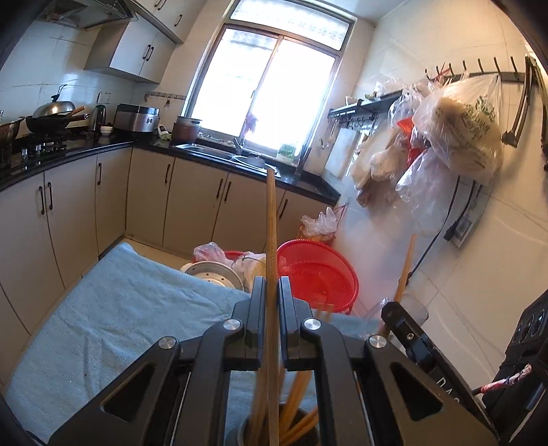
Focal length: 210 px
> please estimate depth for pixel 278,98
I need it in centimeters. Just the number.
156
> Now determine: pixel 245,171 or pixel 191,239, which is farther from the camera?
pixel 191,239
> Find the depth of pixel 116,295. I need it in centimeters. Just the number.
28
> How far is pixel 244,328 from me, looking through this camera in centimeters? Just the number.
8
